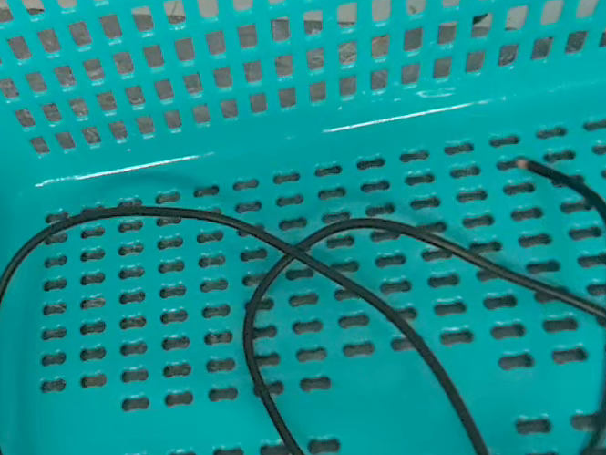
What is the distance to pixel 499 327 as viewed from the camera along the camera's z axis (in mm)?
209

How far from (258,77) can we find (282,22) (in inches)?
0.77

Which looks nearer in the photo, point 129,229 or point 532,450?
point 532,450

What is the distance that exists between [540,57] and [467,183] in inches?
1.81

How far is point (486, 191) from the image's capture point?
0.743ft

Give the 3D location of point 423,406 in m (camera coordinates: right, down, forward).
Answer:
(0.034, 0.051, 0.198)

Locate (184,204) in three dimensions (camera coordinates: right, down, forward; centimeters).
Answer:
(-4.6, -0.8, 22.8)

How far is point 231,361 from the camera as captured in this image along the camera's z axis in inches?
8.16

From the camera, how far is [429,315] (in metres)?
0.209

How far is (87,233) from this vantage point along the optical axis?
0.747 feet

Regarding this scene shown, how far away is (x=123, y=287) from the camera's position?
0.216m

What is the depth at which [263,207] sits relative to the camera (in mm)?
227

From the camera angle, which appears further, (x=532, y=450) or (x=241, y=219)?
(x=241, y=219)

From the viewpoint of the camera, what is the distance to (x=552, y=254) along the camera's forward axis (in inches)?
8.53

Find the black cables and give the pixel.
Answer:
(248, 316)

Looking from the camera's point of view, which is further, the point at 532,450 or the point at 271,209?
the point at 271,209

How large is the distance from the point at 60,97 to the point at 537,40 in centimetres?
16.2

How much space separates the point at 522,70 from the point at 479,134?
0.024 meters
